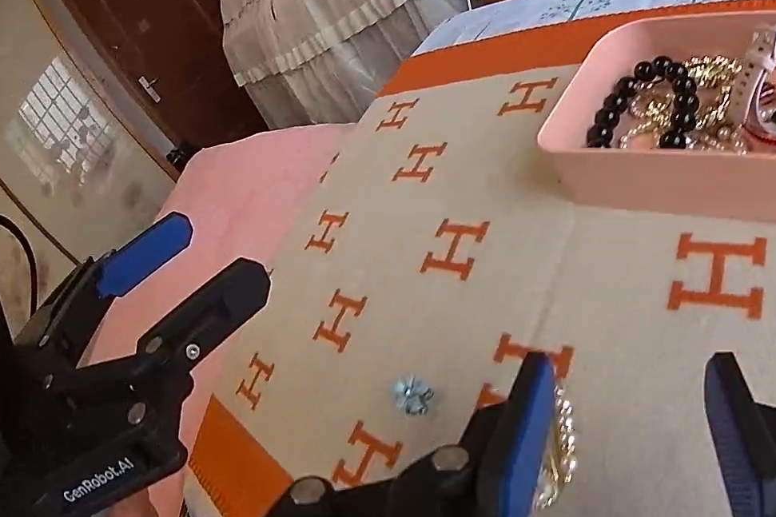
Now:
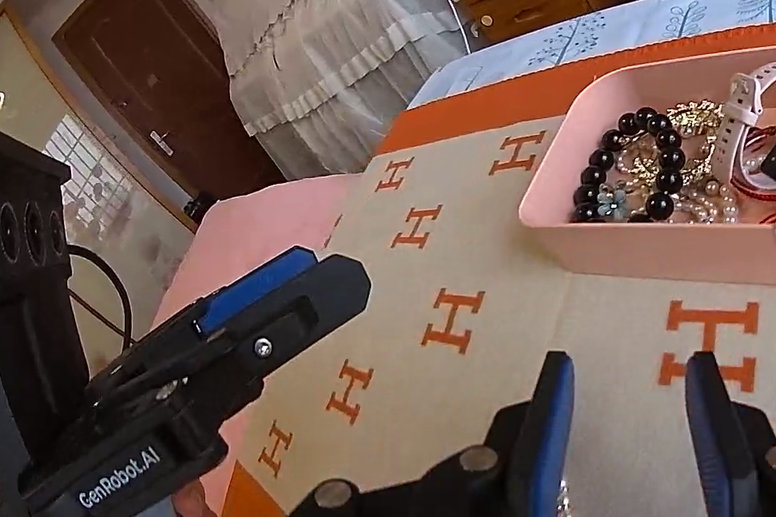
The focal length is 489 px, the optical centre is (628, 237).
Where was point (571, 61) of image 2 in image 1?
[585, 17]
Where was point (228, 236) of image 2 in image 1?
[210, 183]
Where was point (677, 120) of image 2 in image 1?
[691, 71]
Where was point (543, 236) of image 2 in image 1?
[558, 163]
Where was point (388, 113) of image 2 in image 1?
[381, 69]
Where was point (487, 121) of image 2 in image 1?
[497, 67]
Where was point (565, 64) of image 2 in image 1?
[578, 19]
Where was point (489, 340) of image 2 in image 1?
[492, 267]
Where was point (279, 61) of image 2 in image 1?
[276, 11]
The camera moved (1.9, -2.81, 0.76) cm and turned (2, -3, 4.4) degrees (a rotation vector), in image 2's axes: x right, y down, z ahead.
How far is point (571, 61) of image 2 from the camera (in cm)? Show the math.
Same point in image 1: (585, 17)
Lens distortion: too large to triangulate
Estimated depth ≈ 44.2 cm
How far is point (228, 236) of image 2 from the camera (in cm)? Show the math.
Same point in image 1: (210, 183)
Lens distortion: too large to triangulate
Estimated depth ≈ 107.4 cm
